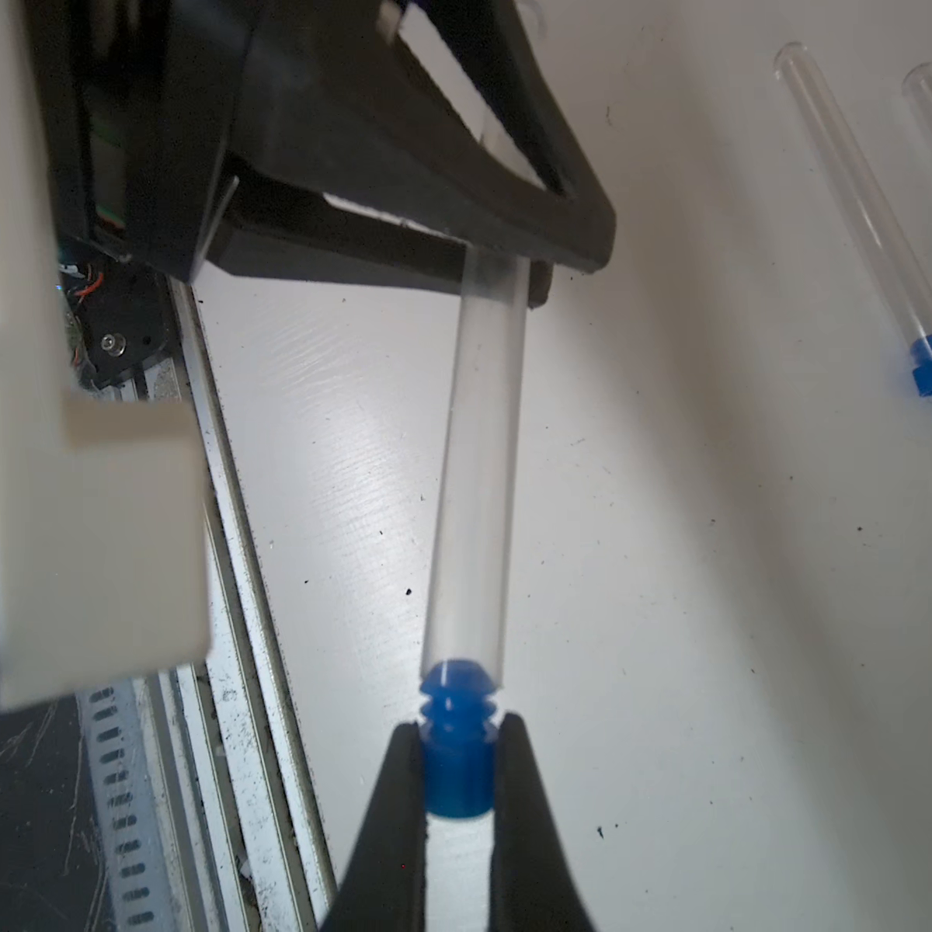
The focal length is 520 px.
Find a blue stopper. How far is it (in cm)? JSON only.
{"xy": [450, 741], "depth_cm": 8.7}
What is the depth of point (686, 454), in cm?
23.4
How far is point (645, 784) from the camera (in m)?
0.222
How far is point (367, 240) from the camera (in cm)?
12.3
